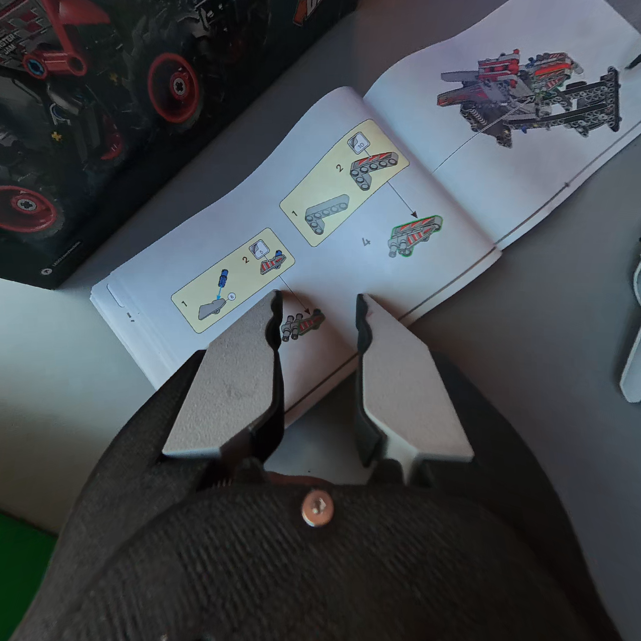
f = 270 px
**closer to camera: the spot at (x=19, y=591) or the spot at (x=191, y=460)? Return JSON.**
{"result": "spot at (x=191, y=460)"}

**The spot at (x=47, y=199) — depth? Use m. Return JSON.**
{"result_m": 0.117}

**Estimate the camera's range to the spot at (x=517, y=167). Use m. Return JSON.**
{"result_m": 0.169}

**Work out how far the spot at (x=78, y=305) is from the camera's viewpoint. Use m. Return JSON.**
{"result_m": 0.151}

**Estimate the real-world distance between the spot at (x=517, y=167) and the spot at (x=78, y=305). Use m. Return JSON.**
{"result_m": 0.275}

**I need to know if the spot at (x=319, y=154) is closer than 0.2 m to the camera. Return JSON.**
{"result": true}

